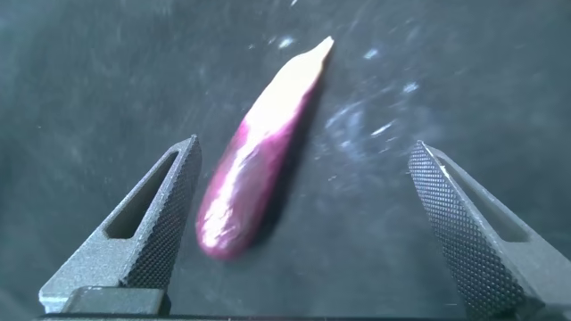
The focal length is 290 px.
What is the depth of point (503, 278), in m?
0.072
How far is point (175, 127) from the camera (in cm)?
24.7
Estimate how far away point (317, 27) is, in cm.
22.3
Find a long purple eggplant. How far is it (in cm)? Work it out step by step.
Location: (241, 186)
Edges: (212, 257), (293, 57)
Size in pixels = sqrt((293 - 212)^2 + (257 - 57)^2) = 216 px
Real size ≈ 15.2 cm
Distance = focal length * real size / size in pixels = 290 * 15.2 / 216 = 20.4 cm
